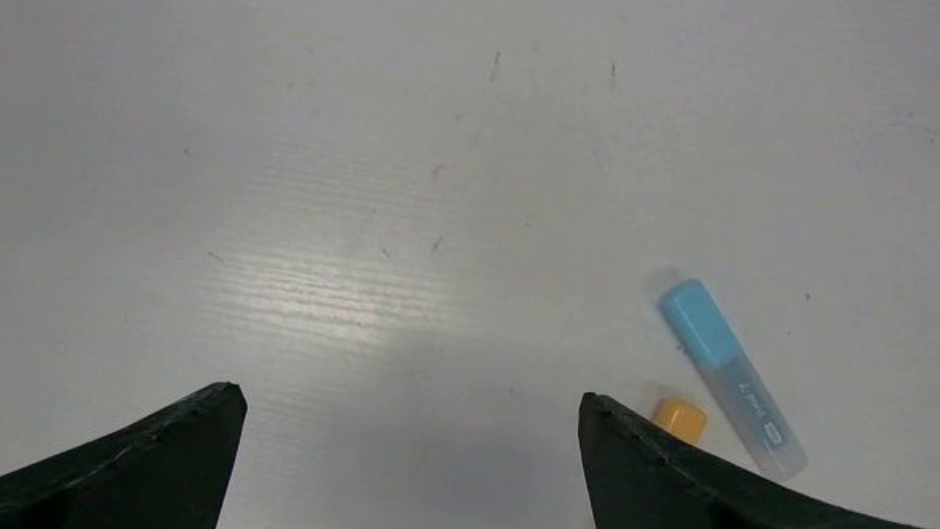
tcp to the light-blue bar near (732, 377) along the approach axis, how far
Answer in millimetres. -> About 106 millimetres.
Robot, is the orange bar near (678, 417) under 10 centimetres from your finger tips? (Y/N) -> N
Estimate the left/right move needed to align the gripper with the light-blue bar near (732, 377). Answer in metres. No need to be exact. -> About 0.16 metres right, I think.
